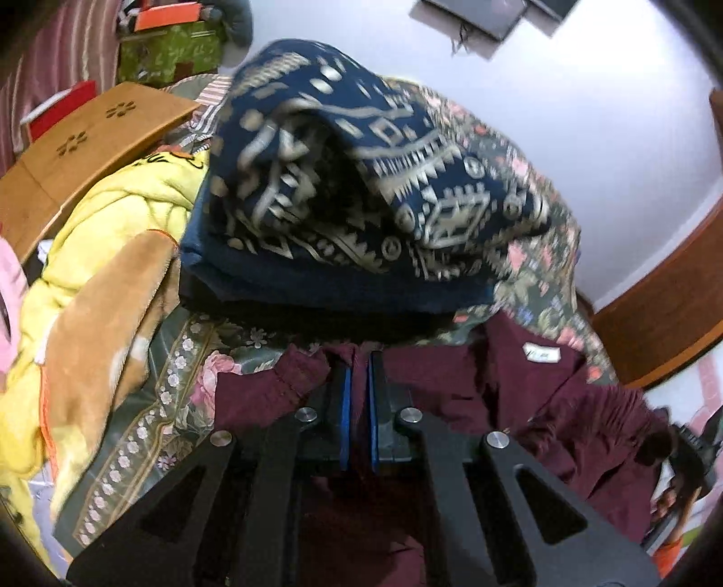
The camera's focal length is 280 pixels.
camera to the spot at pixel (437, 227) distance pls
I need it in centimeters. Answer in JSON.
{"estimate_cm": 13.2}

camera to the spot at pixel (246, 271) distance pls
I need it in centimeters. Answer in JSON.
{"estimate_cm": 14.1}

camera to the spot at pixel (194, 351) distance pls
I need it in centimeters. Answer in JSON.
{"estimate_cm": 21.1}

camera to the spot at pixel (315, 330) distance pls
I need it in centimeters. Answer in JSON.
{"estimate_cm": 23.7}

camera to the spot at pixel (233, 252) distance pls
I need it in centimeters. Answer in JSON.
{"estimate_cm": 13.1}

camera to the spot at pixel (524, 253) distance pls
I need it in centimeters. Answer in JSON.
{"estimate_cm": 33.5}

